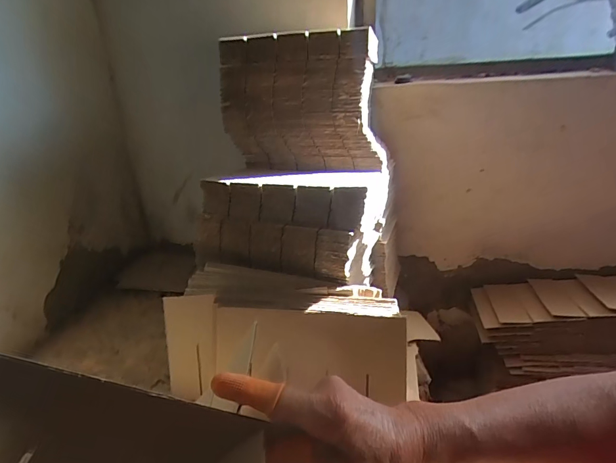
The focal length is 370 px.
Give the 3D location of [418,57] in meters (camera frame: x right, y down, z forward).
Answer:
(0.274, -0.430, 0.905)

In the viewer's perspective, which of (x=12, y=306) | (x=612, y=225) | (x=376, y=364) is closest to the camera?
(x=376, y=364)

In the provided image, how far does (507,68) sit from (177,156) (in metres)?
0.773

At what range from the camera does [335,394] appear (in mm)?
242

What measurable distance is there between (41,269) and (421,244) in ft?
2.837

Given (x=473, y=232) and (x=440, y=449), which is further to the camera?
(x=473, y=232)

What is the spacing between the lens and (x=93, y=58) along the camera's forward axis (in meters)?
0.847

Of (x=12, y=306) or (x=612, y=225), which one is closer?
(x=12, y=306)

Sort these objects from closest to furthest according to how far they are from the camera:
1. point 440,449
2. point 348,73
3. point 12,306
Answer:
point 440,449, point 348,73, point 12,306

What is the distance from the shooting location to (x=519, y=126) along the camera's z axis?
2.578 feet

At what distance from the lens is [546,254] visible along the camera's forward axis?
84.6cm

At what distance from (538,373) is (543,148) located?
0.471m

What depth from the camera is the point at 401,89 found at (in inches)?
31.17

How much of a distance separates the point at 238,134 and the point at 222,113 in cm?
5.1

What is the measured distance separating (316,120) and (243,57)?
171 millimetres

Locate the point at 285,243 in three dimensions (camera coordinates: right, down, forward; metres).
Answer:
(-0.035, 0.019, 0.560)

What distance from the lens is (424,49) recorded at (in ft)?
2.931

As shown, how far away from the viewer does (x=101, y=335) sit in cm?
77.9

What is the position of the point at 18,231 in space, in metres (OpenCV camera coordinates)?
(-0.589, 0.001, 0.744)

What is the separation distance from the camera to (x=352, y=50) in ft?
2.046

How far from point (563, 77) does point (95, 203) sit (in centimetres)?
111.4

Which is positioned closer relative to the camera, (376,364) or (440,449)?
(440,449)

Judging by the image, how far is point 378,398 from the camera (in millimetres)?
517
